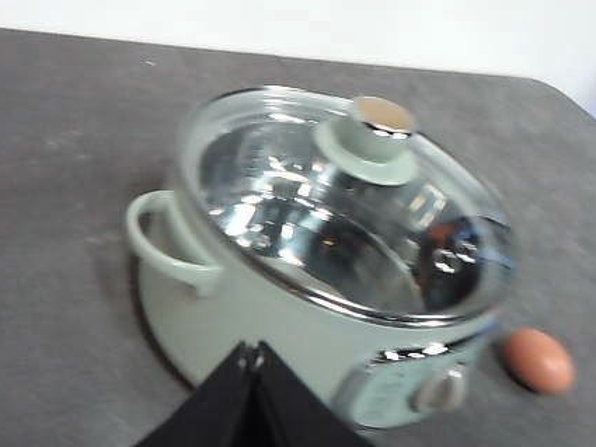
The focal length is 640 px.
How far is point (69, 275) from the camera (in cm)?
47.9
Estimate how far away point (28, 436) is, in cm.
37.6
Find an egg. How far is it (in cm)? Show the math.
Position in the image: (537, 362)
Opposite edges: (516, 382), (558, 341)
Size in pixels = sqrt((558 - 516)^2 + (382 - 341)^2) = 59 px
True size: about 4.8 cm
Distance from the camera = focal length * true size / size in pixels = 640 * 4.8 / 59 = 52.1 cm
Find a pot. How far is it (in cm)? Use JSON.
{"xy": [269, 320], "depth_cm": 34.7}
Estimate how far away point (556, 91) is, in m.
1.112
